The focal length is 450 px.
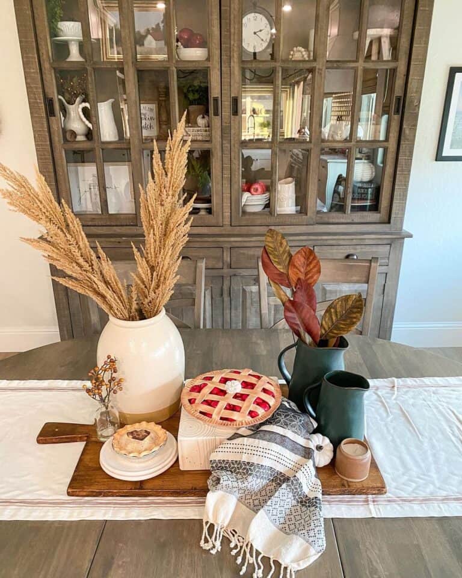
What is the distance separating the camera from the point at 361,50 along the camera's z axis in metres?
2.12

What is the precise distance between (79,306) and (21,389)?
128 cm

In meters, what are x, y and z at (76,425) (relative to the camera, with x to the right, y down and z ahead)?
(-0.35, 0.31, 1.03)

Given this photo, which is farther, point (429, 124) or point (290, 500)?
point (429, 124)

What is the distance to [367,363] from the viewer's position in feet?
4.43

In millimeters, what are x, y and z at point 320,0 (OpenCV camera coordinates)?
(401, -1287, 2023)

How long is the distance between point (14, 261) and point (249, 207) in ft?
5.01

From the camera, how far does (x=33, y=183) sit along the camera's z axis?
8.26 feet

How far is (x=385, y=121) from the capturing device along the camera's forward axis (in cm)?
224

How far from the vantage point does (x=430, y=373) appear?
4.24 feet

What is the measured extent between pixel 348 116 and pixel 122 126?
3.67 ft

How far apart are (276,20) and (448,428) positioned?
6.17 feet

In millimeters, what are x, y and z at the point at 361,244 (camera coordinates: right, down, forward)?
(676, -229, 2354)

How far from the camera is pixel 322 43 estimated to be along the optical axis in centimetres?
209

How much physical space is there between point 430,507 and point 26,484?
775 mm

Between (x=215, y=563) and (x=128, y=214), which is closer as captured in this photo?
(x=215, y=563)

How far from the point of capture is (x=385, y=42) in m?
2.12

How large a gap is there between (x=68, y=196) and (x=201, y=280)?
1084 millimetres

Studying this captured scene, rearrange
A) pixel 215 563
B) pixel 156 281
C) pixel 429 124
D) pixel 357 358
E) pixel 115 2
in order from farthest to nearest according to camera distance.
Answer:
pixel 429 124, pixel 115 2, pixel 357 358, pixel 156 281, pixel 215 563

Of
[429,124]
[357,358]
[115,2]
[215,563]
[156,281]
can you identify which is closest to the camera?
[215,563]

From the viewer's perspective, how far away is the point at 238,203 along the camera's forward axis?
2305mm

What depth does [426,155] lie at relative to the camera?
264 cm

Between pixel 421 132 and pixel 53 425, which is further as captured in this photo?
pixel 421 132
